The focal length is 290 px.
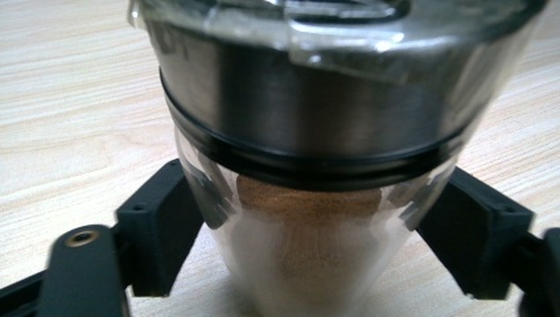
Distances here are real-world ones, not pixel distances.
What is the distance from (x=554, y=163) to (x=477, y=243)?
0.544ft

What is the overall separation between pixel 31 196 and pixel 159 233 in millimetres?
153

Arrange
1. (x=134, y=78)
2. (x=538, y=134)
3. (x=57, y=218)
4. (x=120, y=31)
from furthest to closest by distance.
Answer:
(x=120, y=31), (x=134, y=78), (x=538, y=134), (x=57, y=218)

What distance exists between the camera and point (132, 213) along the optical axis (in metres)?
0.065

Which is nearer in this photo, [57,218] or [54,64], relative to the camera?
[57,218]

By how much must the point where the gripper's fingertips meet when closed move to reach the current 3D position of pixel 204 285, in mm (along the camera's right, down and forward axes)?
(-45, 52, 20)

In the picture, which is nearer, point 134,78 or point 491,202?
point 491,202

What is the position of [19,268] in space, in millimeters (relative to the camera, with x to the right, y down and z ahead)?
(-127, 53, 138)

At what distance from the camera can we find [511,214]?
0.065 m

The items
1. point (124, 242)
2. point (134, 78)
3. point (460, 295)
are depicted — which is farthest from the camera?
point (134, 78)

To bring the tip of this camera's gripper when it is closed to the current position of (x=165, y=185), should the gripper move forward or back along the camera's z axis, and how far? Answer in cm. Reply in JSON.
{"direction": "back", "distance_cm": 3.6}

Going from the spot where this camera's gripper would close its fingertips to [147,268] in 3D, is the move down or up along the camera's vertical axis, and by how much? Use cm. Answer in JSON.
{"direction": "down", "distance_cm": 1.9}

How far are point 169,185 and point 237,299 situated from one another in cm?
7.8

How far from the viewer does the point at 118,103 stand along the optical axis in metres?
0.223

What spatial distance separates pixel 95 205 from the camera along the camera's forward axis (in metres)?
0.162

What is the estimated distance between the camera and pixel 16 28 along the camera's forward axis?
0.311m

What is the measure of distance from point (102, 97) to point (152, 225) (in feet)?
0.683

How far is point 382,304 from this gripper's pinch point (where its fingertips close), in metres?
0.069

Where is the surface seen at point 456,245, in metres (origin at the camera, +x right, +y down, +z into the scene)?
(0.048, 0.024, 0.078)

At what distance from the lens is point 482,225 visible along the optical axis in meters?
0.069

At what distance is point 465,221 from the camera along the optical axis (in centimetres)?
7.5

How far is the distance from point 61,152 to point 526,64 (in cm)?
38.4

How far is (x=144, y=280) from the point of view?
7.0cm

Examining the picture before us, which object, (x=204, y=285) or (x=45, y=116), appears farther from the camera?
(x=45, y=116)

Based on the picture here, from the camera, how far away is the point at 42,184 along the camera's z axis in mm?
172

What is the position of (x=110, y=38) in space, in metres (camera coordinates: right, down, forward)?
(-0.175, -0.124, 0.294)
